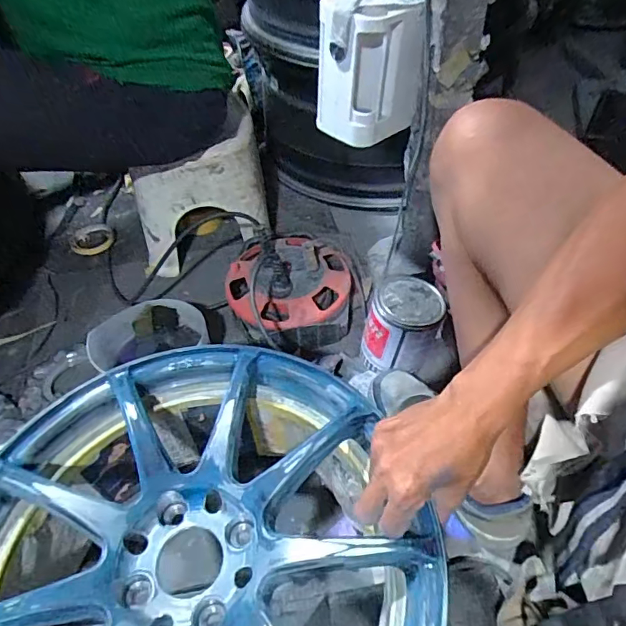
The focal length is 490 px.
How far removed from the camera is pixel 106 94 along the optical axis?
0.595 meters

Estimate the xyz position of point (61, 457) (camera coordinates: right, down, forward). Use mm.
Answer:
(-261, 150, 508)

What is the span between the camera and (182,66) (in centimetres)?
63.2

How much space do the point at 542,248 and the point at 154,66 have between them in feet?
1.645

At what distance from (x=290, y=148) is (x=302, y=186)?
3.30 inches

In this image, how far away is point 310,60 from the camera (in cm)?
83.5

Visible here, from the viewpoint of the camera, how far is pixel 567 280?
1.225 ft

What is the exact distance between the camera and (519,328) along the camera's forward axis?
15.26 inches

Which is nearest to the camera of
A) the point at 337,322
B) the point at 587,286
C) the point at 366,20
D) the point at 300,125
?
the point at 587,286

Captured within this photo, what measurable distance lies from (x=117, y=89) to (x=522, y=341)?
0.543 meters

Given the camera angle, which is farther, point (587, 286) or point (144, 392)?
point (144, 392)

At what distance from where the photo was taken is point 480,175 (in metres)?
0.426

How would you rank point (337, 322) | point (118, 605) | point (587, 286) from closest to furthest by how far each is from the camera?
point (587, 286) → point (118, 605) → point (337, 322)

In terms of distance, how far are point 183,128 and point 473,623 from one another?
72.1 cm

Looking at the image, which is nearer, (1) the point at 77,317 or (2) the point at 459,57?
(2) the point at 459,57

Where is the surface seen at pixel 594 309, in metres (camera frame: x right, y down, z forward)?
(0.206, -0.003, 0.358)

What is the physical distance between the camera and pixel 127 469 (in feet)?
1.950

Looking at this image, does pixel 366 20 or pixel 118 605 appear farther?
pixel 366 20

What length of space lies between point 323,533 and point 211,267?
50.9cm

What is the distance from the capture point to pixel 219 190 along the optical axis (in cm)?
79.9

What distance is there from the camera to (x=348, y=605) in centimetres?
54.8

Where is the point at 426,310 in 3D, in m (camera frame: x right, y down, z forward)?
(0.161, -0.003, 0.693)

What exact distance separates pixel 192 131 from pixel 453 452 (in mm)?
574
